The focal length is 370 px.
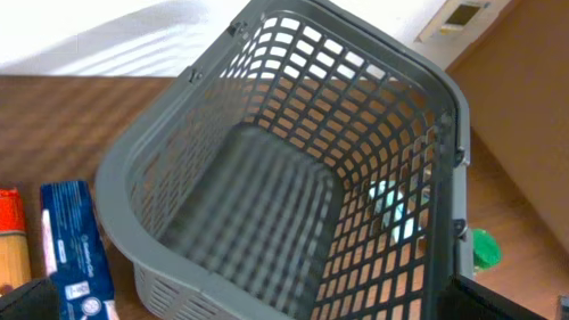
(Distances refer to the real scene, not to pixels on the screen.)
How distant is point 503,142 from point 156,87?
0.879 meters

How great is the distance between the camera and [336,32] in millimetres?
519

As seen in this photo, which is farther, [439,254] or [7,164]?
[7,164]

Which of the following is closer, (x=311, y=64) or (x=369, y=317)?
(x=369, y=317)

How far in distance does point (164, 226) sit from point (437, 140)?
14.60 inches

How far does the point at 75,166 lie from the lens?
20.47 inches

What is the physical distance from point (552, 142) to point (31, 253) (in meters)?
1.068

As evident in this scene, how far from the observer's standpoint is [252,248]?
1.747 feet

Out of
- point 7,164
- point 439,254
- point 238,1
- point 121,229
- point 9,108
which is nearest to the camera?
point 121,229

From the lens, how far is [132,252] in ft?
0.713

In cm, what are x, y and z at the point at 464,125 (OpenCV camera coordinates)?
(21.5, -4.1, 45.7)

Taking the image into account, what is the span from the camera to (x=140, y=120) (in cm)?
27.5

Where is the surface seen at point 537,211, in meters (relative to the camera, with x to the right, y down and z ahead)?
(0.618, 0.126, 0.937)

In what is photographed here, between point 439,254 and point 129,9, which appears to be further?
point 129,9

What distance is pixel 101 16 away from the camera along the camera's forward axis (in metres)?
0.548

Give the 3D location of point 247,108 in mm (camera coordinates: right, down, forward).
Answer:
(-65, -88, 637)

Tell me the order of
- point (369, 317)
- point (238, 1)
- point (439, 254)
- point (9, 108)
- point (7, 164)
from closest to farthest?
point (439, 254), point (369, 317), point (7, 164), point (9, 108), point (238, 1)

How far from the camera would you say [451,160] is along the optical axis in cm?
42.2

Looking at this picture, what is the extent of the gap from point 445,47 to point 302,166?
582 millimetres

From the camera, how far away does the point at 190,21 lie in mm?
618

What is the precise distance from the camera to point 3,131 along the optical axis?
1.658ft

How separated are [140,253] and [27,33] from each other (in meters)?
0.488

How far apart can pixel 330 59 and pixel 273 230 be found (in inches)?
10.99
